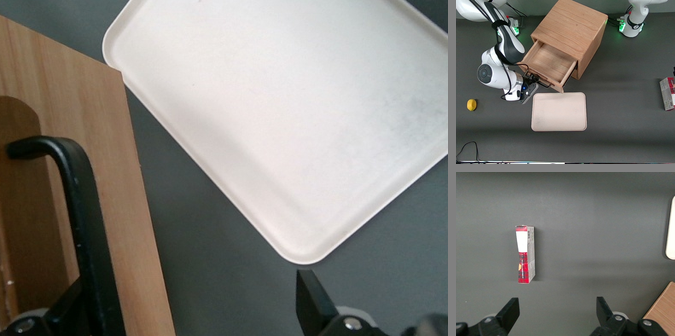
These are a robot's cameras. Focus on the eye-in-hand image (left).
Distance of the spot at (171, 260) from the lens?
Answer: 41.9 centimeters
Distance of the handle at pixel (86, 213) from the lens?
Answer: 12.0 centimeters
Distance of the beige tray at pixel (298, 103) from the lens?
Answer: 36.3 centimeters
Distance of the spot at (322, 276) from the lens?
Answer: 36.6 centimeters
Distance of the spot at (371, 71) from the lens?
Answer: 34.0 centimeters
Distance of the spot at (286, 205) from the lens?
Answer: 37.2 centimeters
